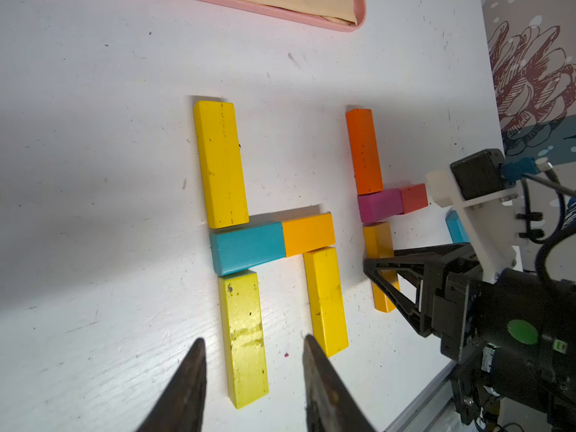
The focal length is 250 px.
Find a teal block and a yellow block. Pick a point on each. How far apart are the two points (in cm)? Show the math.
Teal block: pixel (243, 249), depth ~ 19.1 cm
Yellow block: pixel (215, 124), depth ~ 18.8 cm
Offset in the image plane ~ 9.1 cm
Depth offset = 19.1 - 18.8 = 0.3 cm
Total distance = sqrt(offset in the image plane**2 + depth offset**2) = sqrt(9.1**2 + 0.3**2) = 9.1 cm
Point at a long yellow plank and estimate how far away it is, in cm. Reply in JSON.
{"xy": [321, 259], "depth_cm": 22.9}
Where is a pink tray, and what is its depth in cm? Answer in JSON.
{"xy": [282, 14], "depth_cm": 23.6}
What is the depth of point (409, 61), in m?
0.357
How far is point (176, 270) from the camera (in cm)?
18.0
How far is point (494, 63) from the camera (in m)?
0.552
